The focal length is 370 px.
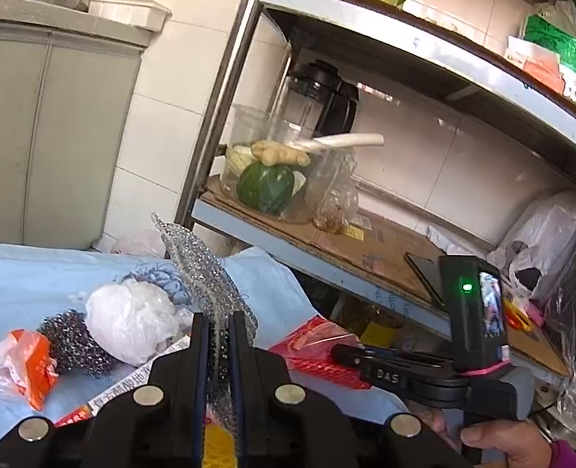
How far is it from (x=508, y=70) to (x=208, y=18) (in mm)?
802

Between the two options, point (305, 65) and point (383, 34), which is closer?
point (383, 34)

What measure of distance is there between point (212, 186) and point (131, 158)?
58.4 cm

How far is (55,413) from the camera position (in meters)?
0.205

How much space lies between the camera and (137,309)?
230mm

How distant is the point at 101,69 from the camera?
836 mm

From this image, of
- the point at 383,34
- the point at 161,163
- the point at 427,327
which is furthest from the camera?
the point at 161,163

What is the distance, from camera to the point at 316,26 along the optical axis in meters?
0.644

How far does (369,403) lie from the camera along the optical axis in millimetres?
347

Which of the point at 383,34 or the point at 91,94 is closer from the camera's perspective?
the point at 383,34

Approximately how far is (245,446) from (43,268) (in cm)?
34.8

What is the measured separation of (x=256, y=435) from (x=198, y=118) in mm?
1037

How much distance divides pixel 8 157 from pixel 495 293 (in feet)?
2.975

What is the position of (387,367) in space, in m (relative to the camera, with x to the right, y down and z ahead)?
(0.071, 0.090, 0.239)

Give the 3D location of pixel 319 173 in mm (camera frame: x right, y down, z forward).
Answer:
(60, -109, 678)

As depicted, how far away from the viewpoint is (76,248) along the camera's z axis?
1.069 metres

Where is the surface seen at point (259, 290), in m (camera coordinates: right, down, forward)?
(-0.034, 0.071, 0.458)

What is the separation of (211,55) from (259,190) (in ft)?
1.837

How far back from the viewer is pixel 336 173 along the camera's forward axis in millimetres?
678

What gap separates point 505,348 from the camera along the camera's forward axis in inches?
8.75

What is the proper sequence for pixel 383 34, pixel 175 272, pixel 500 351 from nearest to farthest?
pixel 500 351 → pixel 175 272 → pixel 383 34

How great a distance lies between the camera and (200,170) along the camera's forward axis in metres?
0.609

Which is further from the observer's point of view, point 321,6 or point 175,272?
point 321,6
